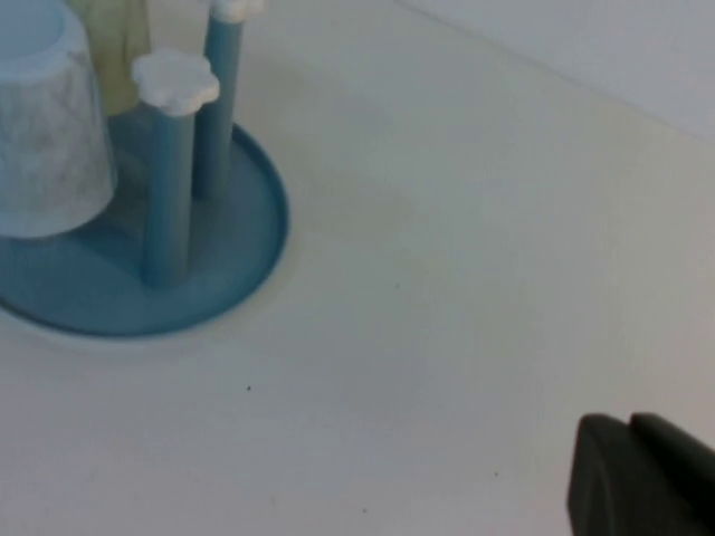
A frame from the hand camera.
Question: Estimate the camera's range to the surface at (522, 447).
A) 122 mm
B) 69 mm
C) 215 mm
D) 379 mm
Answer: D

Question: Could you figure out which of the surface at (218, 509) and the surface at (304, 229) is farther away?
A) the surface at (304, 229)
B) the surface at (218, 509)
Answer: A

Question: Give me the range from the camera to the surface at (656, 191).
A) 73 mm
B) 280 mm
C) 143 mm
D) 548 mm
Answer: D

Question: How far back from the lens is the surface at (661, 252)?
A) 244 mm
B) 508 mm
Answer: B

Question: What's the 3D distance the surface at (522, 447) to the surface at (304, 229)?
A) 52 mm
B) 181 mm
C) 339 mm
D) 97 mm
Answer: B

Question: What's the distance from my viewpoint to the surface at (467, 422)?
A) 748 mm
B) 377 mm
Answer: B

